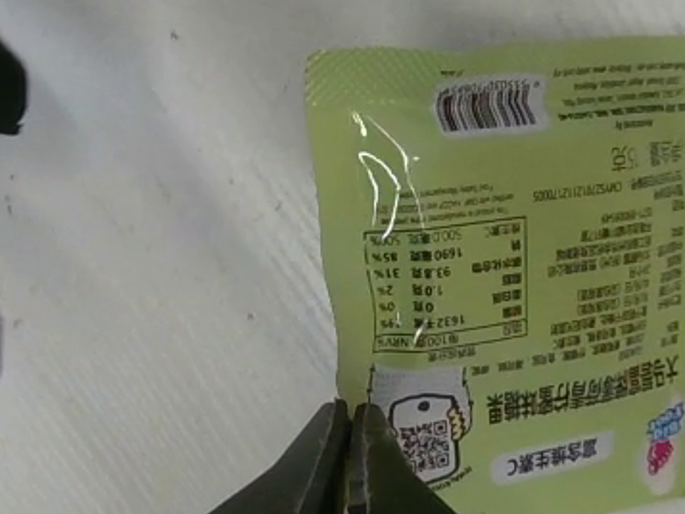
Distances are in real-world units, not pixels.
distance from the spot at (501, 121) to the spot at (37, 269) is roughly 14 centimetres
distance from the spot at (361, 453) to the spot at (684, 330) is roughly 9 centimetres
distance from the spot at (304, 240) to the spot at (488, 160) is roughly 6 centimetres
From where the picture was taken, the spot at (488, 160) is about 14 centimetres away.
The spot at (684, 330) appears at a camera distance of 16 centimetres.
